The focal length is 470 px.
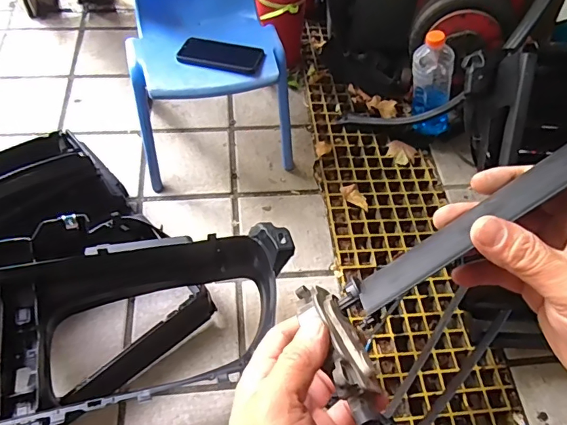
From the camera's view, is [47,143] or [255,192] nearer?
[47,143]

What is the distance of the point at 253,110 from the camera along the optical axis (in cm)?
127.5

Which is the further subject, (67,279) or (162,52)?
(162,52)

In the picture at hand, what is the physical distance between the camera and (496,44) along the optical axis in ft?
3.56

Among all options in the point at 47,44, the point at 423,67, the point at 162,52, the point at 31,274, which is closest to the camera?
the point at 31,274

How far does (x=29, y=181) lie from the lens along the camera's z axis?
2.885 feet

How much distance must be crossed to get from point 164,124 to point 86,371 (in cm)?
63.4

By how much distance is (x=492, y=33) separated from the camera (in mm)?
1081

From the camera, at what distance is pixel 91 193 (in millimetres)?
922

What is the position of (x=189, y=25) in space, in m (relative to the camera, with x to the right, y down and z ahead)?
(-0.208, -0.413, 1.035)

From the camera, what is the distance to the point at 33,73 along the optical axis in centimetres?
131.2

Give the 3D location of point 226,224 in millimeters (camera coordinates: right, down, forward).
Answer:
(-127, 28, 1052)

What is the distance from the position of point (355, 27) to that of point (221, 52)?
0.53 meters

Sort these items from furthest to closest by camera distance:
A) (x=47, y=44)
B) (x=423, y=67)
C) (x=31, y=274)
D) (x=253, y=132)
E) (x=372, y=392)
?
(x=47, y=44) → (x=253, y=132) → (x=423, y=67) → (x=31, y=274) → (x=372, y=392)

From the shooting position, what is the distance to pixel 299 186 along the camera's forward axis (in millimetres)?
1136

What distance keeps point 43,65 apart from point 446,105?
1.10 metres

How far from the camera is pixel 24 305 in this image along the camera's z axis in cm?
73.7

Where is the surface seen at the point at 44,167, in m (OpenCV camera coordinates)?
(-0.457, -0.087, 0.905)

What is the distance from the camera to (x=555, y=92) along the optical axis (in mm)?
938

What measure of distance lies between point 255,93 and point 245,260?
24.92 inches

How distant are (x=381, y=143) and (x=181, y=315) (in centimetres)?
70.3

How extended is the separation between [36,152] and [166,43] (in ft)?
1.14

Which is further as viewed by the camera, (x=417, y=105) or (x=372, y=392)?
(x=417, y=105)
